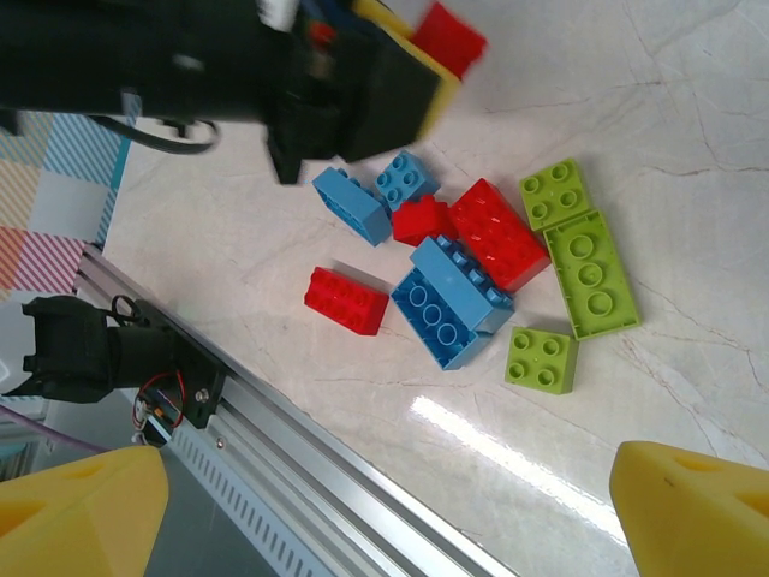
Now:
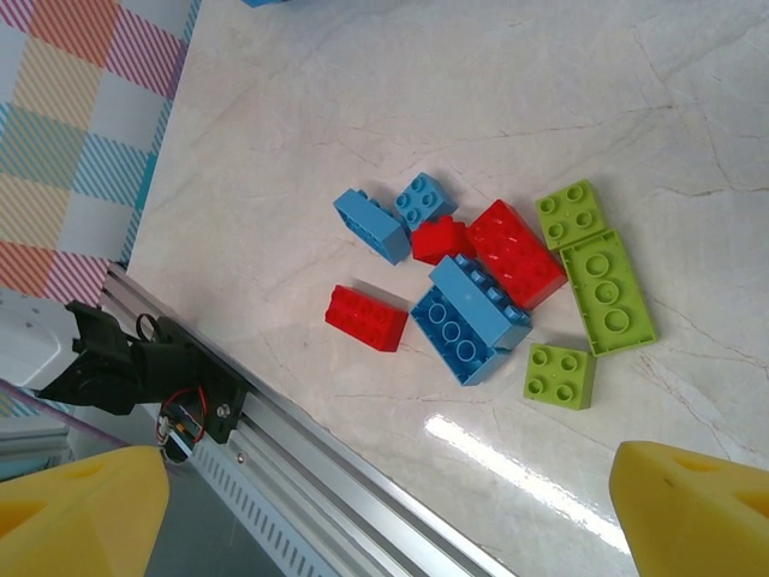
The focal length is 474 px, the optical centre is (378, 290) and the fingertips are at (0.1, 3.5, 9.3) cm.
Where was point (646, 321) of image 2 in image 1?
[629, 304]
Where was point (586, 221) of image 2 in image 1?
[571, 201]
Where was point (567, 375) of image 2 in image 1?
[549, 359]
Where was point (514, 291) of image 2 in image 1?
[497, 273]
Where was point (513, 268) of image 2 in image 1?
[496, 250]
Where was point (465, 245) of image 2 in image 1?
[447, 226]
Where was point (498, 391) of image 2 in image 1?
[479, 375]
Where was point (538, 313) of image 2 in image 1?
[521, 295]
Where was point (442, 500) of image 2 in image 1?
[423, 485]
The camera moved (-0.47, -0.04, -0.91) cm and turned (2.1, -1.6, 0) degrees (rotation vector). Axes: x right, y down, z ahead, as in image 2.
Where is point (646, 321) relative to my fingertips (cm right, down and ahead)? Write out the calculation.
Same point in image 1: (629, 304)
Lens distortion: small
Without the rotation = (629, 304) rotated by (-2.1, 1.6, 0) degrees = (647, 322)
Disparity in x = 647 − 646 = 1 px, too small to triangulate
Depth by eye ≈ 24.1 cm
Right of the camera = (x − centre x) × depth / focal length = (646 − 378) × 24.1 / 474 = 13.6 cm
Down from the camera = (y − centre y) × depth / focal length = (321 − 290) × 24.1 / 474 = 1.6 cm
Offset = (right, down, depth) − fingertips = (13.6, 1.6, 24.1) − (0.1, 3.5, 9.3) = (13.5, -1.9, 14.8) cm
Between the fingers? no
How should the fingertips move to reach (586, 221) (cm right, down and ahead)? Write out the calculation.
Same point in image 1: (571, 201)
Lens distortion: small
Without the rotation = (571, 201) rotated by (-2.1, 1.6, 0) degrees = (585, 218)
Disparity in y = 218 − 221 = -3 px, too small to triangulate
Depth by eye ≈ 25.8 cm
Right of the camera = (x − centre x) × depth / focal length = (586 − 378) × 25.8 / 474 = 11.3 cm
Down from the camera = (y − centre y) × depth / focal length = (221 − 290) × 25.8 / 474 = -3.8 cm
Offset = (right, down, depth) − fingertips = (11.3, -3.8, 25.8) − (0.1, 3.5, 9.3) = (11.2, -7.3, 16.5) cm
Between the fingers? no
